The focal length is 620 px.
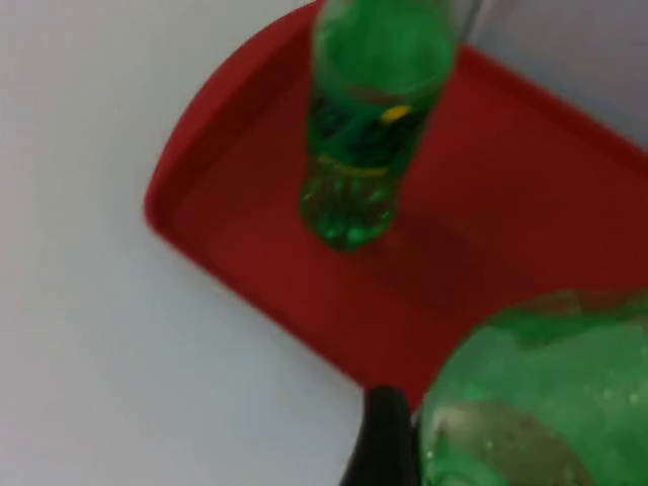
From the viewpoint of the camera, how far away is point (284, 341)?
39.3 cm

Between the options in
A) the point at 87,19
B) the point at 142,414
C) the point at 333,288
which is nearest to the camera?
the point at 142,414

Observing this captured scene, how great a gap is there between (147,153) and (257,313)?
0.144 meters

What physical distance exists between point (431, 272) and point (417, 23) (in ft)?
0.633

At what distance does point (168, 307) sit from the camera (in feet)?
1.304

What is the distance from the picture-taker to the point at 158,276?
0.405 meters

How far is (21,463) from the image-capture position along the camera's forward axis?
356 millimetres

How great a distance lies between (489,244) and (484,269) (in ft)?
0.065

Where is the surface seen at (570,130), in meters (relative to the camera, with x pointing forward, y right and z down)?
(0.459, 0.183, -0.096)

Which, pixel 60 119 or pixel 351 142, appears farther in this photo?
pixel 60 119

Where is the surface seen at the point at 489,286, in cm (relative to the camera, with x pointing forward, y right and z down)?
(41.3, 11.1, 1.7)

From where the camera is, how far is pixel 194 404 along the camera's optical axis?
37.4cm

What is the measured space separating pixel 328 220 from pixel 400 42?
0.142m

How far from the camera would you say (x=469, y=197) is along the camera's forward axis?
1.438 ft

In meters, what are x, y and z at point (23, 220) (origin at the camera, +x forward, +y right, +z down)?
(0.415, -0.199, -0.027)

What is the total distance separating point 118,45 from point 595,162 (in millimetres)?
368

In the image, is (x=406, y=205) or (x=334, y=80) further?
(x=406, y=205)

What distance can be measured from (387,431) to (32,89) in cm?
45.1

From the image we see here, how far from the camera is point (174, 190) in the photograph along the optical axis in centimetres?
41.1

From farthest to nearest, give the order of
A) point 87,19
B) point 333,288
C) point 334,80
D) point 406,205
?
point 87,19
point 406,205
point 333,288
point 334,80

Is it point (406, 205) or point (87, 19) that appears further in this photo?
point (87, 19)

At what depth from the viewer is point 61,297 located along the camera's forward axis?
396 mm

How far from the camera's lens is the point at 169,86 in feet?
1.524
